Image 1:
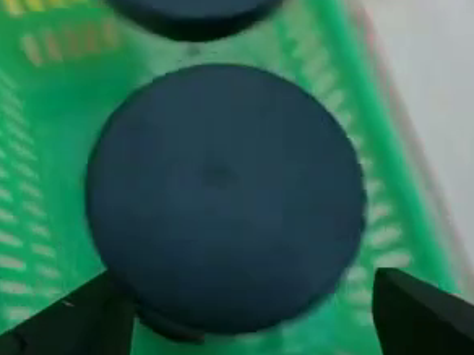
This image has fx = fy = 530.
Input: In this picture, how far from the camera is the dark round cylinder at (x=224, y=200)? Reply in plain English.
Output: The z-distance from the camera to the dark round cylinder at (x=224, y=200) is 8.2 centimeters.
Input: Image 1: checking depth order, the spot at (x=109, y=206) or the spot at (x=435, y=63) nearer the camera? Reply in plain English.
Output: Of the spot at (x=109, y=206) and the spot at (x=435, y=63), nearest the camera position is the spot at (x=109, y=206).
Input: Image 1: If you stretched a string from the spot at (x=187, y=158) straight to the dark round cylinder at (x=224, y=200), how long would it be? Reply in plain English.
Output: From the spot at (x=187, y=158) to the dark round cylinder at (x=224, y=200) it is 0.9 centimeters.
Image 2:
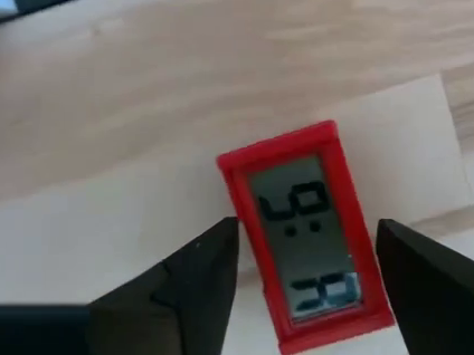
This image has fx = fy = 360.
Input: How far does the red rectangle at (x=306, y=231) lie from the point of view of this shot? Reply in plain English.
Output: Looking through the camera, the red rectangle at (x=306, y=231) is about 9.8 centimeters away.
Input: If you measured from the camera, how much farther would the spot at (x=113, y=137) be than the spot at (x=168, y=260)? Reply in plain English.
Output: The offset in depth of the spot at (x=113, y=137) relative to the spot at (x=168, y=260) is 4.1 centimeters.
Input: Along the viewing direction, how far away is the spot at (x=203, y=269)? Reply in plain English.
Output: From the viewpoint of this photo, the spot at (x=203, y=269) is 7.4 centimeters away.
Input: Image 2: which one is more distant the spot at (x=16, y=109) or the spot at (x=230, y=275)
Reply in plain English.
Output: Looking at the spot at (x=16, y=109) and the spot at (x=230, y=275), the one further back is the spot at (x=16, y=109).
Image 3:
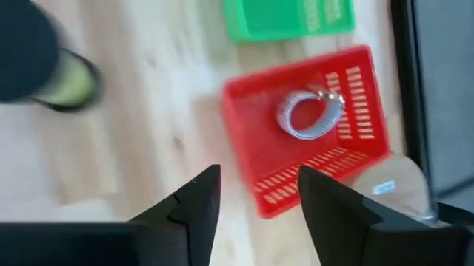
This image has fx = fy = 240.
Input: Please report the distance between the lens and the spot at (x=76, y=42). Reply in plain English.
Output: The spot at (x=76, y=42) is at a depth of 19.0 centimeters.
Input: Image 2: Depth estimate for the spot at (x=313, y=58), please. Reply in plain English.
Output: The distance between the lens and the spot at (x=313, y=58) is 11.0 centimeters.
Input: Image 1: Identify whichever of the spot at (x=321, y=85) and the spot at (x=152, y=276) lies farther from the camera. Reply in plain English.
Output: Of the spot at (x=321, y=85) and the spot at (x=152, y=276), the one farther from the camera is the spot at (x=321, y=85).
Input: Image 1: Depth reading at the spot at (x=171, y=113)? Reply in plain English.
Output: The depth at the spot at (x=171, y=113) is 8.6 centimeters.
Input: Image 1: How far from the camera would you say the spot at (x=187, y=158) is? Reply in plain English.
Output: Looking through the camera, the spot at (x=187, y=158) is about 8.4 centimeters away.
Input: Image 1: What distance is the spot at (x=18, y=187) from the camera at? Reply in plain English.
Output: The distance between the lens and the spot at (x=18, y=187) is 16.2 centimeters.
